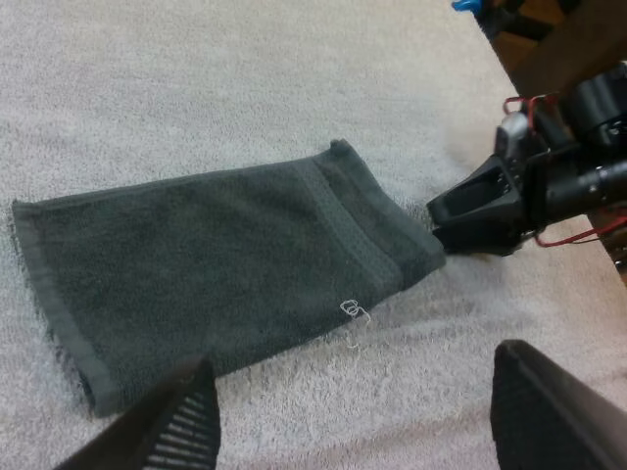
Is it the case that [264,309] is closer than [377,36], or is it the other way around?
[264,309]

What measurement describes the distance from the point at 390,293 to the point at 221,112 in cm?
18.4

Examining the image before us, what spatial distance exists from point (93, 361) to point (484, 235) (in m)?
0.288

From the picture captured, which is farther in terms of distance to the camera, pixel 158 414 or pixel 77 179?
pixel 77 179

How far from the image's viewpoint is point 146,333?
30.1cm

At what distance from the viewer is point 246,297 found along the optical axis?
350 mm

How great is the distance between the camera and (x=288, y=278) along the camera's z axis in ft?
1.224

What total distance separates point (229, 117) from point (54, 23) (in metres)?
0.133

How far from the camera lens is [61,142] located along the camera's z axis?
0.372m

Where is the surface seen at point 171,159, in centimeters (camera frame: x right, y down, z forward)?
(-10.3, -5.8, 40.4)

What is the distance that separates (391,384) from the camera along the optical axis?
39.6 centimetres

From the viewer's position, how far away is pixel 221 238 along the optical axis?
1.208 feet

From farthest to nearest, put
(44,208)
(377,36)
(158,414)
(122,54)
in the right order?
(377,36), (122,54), (44,208), (158,414)

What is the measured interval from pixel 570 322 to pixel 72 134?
16.27 inches

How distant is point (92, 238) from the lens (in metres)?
0.318

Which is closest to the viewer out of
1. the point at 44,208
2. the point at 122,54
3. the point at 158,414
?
the point at 158,414

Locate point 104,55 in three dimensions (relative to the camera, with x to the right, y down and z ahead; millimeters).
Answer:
(-155, -133, 421)

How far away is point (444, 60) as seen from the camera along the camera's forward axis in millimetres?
623

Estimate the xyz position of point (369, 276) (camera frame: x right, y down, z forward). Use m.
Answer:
(0.030, 0.021, 0.401)

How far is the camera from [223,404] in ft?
1.100

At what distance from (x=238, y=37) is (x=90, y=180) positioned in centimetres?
19.6

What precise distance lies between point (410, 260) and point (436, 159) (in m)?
0.157

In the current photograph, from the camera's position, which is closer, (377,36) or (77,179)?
(77,179)
